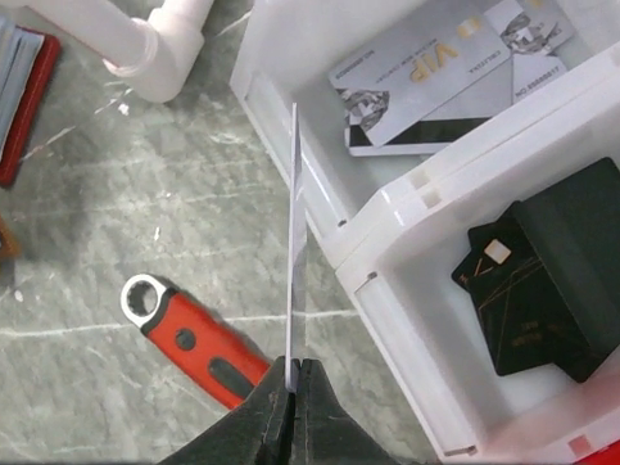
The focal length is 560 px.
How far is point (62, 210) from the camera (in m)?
0.37
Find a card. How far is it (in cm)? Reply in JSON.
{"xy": [439, 49], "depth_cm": 30.1}
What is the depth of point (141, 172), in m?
0.35
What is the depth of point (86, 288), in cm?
35.8
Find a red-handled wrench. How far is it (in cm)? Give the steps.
Position in the image: (206, 348)
Opposite edges: (170, 359), (208, 314)
Size in the image = √((208 − 170)² + (359 − 314)²) = 59 px
True size ≈ 3.5 cm
Depth = focal length × true size / size in the image = 560 × 3.5 / 59 = 33.2 cm
